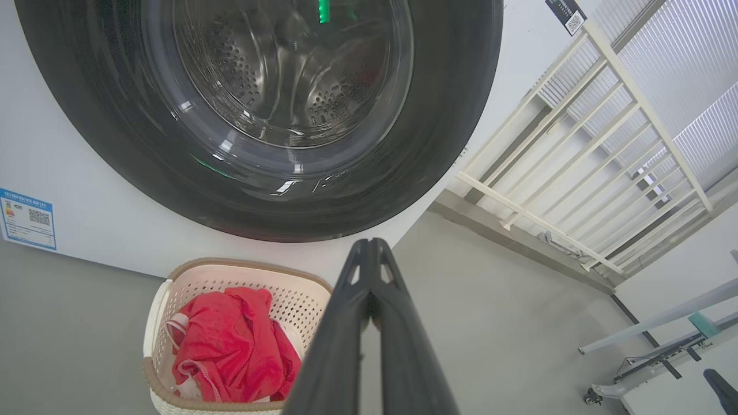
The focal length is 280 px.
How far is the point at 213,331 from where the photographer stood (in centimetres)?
41.8

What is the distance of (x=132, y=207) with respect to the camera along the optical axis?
1.290 feet

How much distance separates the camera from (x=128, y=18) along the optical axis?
0.26 metres

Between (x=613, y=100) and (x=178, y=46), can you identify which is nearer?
(x=178, y=46)

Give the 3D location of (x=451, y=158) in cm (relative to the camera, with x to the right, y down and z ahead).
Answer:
(11.1, -8.5, 38.0)

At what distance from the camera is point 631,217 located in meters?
1.81

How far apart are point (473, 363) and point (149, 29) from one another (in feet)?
3.46

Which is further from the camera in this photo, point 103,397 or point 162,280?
point 162,280

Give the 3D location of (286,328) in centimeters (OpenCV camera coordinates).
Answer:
(-16.7, 21.4, 56.2)

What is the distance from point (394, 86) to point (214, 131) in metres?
0.24

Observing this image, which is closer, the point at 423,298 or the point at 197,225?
the point at 197,225

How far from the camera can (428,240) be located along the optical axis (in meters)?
1.25

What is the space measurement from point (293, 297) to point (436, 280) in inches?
26.93

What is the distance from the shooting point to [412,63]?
33.4 centimetres

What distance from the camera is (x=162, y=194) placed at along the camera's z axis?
0.35 metres

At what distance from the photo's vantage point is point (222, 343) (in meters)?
0.42

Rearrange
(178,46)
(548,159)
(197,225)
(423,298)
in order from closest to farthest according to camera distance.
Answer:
(178,46) → (197,225) → (423,298) → (548,159)

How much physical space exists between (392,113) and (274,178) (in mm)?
186

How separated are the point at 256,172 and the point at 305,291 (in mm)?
245

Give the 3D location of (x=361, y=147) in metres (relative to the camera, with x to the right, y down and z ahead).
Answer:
(-0.012, -0.105, 0.403)

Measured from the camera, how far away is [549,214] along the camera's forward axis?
171.8 centimetres

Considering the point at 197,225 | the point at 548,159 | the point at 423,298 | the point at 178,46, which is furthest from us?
the point at 548,159

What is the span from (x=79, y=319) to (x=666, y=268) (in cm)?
290.8
